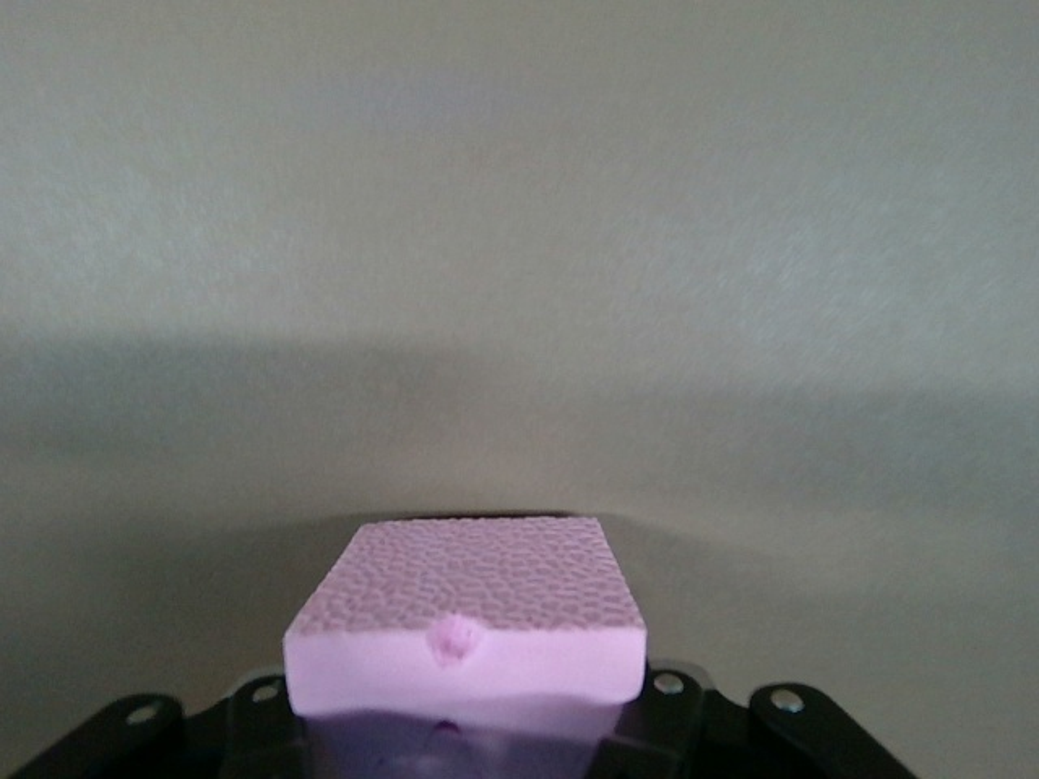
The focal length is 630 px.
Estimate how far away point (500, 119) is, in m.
0.162
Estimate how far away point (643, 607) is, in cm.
17.4
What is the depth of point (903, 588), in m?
0.174
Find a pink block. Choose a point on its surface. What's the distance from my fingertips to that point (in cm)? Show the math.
Where the fingertips would meet: pixel (482, 620), depth ≈ 16.4 cm
Pink block: pixel (460, 620), depth ≈ 10.4 cm
Forward = object depth - fingertip depth = 10.4 - 16.4 = -6.0 cm
Right of the fingertips ≈ 0.0 cm
Down from the fingertips ≈ -2.2 cm
Distance = sqrt(forward^2 + right^2 + down^2) = sqrt((-6.0)^2 + 0.0^2 + (-2.2)^2) = 6.4 cm
